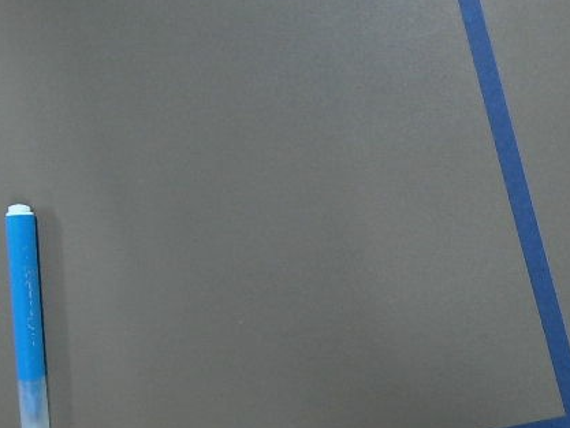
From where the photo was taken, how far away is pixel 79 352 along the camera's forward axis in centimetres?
35.4

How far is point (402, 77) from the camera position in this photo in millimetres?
331

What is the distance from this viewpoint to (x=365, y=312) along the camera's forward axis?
32.8cm

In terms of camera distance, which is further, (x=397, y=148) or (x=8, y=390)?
(x=8, y=390)

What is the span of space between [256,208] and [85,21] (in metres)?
0.15

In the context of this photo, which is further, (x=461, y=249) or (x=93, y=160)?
(x=93, y=160)

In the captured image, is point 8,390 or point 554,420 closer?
point 554,420

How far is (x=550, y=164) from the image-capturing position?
0.32 meters

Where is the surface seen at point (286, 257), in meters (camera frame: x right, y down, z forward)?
(0.001, 0.023, 0.337)

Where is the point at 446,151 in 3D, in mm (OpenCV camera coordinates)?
(82, -32, 325)

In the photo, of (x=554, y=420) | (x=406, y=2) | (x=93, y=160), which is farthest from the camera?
(x=93, y=160)

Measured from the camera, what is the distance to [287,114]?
340 mm

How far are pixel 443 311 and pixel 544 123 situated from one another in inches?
4.16

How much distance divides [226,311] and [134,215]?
0.245ft

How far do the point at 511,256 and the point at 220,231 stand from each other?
0.15 m

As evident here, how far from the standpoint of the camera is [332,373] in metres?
0.33

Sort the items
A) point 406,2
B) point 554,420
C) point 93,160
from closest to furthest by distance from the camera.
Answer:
point 554,420 < point 406,2 < point 93,160

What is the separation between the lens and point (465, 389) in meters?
0.32

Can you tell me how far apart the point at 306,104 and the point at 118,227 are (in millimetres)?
125

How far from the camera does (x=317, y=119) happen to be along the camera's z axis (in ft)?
1.11

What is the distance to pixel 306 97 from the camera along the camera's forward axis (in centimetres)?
33.9

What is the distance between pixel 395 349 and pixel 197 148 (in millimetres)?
152

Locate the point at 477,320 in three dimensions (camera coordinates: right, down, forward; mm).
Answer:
(98, 54, 318)
